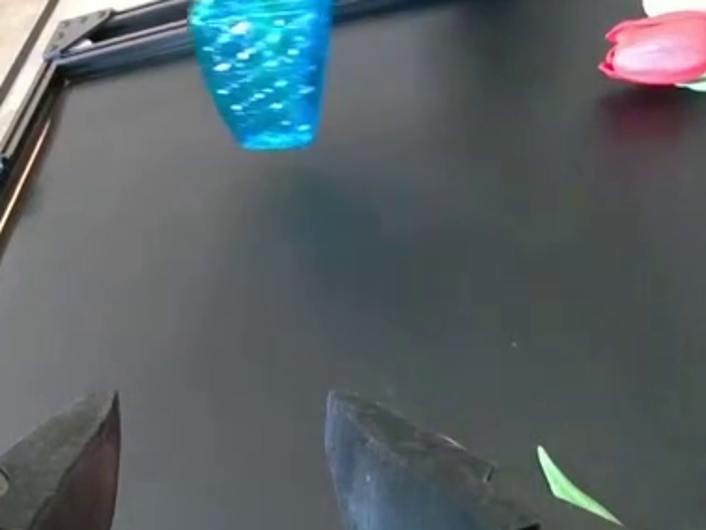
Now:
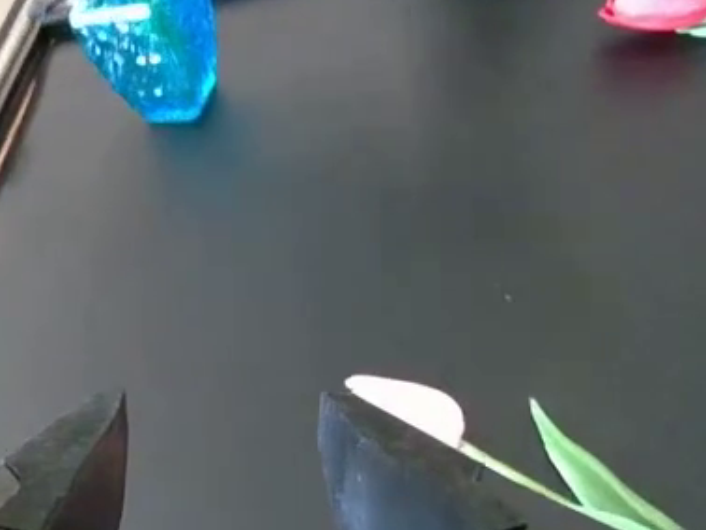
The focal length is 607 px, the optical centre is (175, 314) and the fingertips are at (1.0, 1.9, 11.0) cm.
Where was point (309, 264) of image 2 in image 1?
[321, 296]
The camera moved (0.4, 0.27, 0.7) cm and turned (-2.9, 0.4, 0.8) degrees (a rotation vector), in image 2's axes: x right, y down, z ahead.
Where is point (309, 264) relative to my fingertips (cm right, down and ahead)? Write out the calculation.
Match in image 1: (321, 296)
Lens distortion: small
Corrected for the turn = (321, 296) rotated by (2.9, -0.4, -0.8) degrees = (316, 263)
Disparity in x = 316 − 309 = 7 px, too small to triangulate
Depth by eye ≈ 31.0 cm
Right of the camera = (x − centre x) × depth ÷ focal length = (309 − 175) × 31.0 ÷ 607 = 6.8 cm
Down from the camera = (y − centre y) × depth ÷ focal length = (264 − 314) × 31.0 ÷ 607 = -2.6 cm
From the fingertips = (right, down, depth) − fingertips = (6.8, -2.6, 31.0) − (1.0, 1.9, 11.0) = (5.8, -4.5, 20.0) cm
Between the fingers? no
